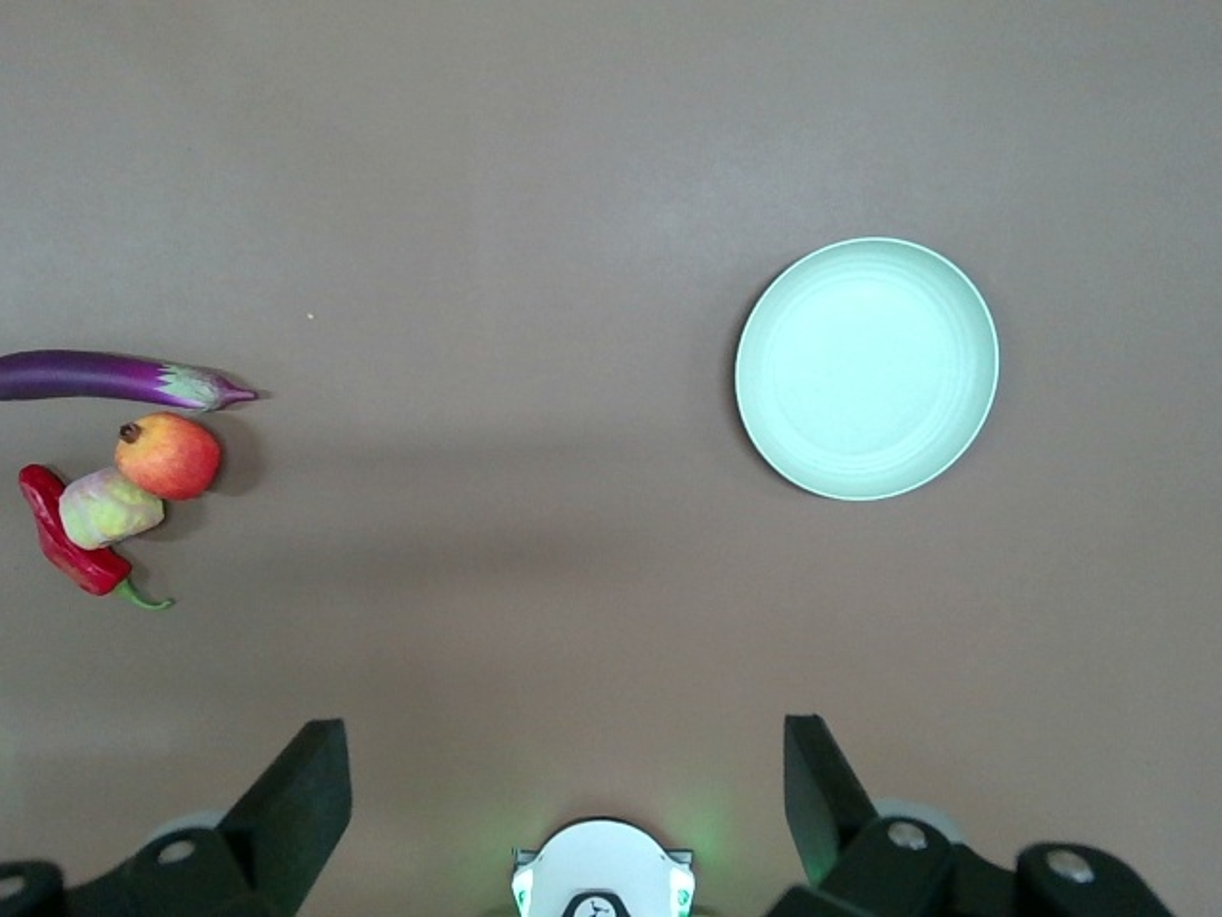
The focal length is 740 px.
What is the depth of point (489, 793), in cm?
75.5
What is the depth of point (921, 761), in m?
0.726
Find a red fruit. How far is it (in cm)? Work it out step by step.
Pixel: (167, 453)
Edges: (151, 491), (183, 418)
Span in the image = sqrt((183 - 151)^2 + (491 - 418)^2) = 80 px
Real span: about 6.9 cm
Depth = focal length * real span / span in the image = 740 * 6.9 / 80 = 63.8 cm
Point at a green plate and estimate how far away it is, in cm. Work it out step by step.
Pixel: (867, 348)
Edges: (736, 369), (997, 369)
Span in the image = 997 - 736 = 261 px
Real span: about 22.2 cm
Depth = focal length * real span / span in the image = 740 * 22.2 / 261 = 62.9 cm
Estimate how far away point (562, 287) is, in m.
0.646
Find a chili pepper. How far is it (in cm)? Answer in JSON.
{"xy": [100, 572], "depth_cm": 68.4}
